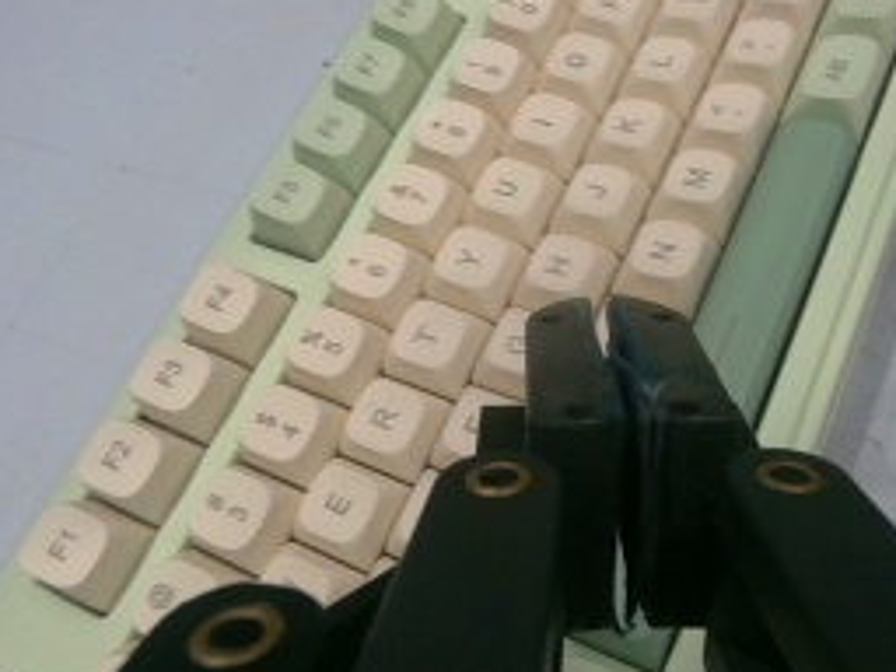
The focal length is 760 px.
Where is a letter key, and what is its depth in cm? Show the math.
Position in the image: (519, 257)
Edge pixels: (459, 306), (493, 233)
Apparent size = √((493 - 459)² + (306 - 233)²) = 81 px
Physical size ≈ 1.7 cm
Depth = focal length · physical size / apparent size = 760 · 1.7 / 81 = 16.0 cm
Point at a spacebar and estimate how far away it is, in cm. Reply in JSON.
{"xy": [771, 239], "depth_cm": 14.9}
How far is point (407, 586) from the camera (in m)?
0.064
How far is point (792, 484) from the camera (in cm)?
7.8
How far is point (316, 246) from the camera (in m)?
0.169
